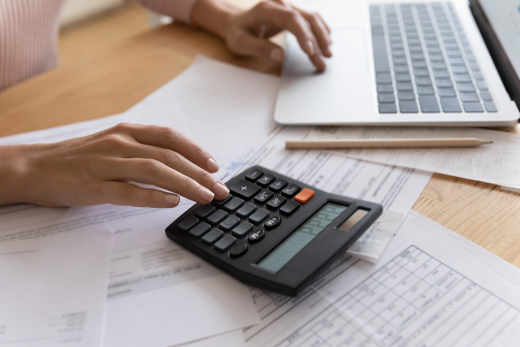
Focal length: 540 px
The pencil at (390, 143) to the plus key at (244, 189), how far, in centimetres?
I'd say 13.6 centimetres.

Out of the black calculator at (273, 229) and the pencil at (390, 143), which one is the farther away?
The pencil is further.

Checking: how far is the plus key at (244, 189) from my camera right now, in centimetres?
Looks like 41.1 centimetres.

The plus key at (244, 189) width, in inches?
About 0.5 inches.

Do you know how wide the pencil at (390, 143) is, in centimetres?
Maybe 0.7 centimetres.

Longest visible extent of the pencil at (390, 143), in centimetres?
It's 17.5 centimetres long.

